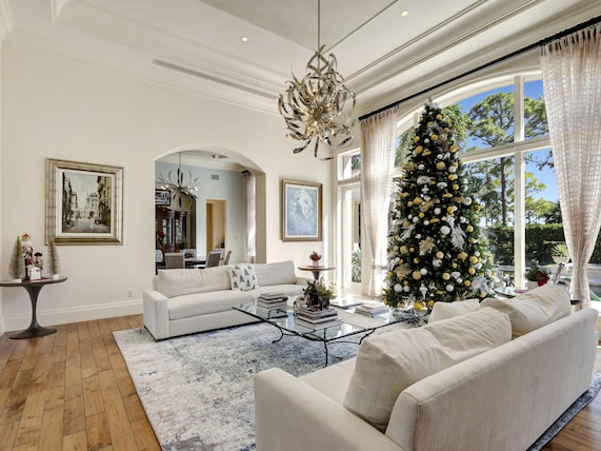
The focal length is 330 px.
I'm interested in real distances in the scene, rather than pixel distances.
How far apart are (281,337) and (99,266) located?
10.2 ft

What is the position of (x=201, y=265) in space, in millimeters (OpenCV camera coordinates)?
(-2561, 1026, 8752)

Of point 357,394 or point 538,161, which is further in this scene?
point 538,161

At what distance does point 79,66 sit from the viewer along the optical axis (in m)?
4.99

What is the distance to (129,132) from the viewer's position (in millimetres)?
5387

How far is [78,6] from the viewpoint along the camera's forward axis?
4.02 meters

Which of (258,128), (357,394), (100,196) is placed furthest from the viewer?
(258,128)

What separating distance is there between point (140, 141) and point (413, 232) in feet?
14.7

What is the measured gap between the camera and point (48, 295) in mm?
4731

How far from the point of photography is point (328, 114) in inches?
143

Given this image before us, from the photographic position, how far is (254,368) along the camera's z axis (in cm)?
313

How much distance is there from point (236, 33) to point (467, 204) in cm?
390

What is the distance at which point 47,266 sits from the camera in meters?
4.68

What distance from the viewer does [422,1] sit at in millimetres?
3927

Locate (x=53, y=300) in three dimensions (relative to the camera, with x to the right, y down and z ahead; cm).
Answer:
(-345, 105, 475)

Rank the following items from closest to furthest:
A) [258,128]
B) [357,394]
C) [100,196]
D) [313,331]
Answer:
[357,394]
[313,331]
[100,196]
[258,128]

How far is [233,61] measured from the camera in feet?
17.3

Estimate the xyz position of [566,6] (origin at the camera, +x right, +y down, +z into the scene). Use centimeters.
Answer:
(309, -253, 382)

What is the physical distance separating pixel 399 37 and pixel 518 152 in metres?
2.29

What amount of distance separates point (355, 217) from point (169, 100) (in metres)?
4.29

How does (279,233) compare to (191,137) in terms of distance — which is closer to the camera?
(191,137)

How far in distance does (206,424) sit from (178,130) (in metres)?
4.88

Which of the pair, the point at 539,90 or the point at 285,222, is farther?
the point at 285,222
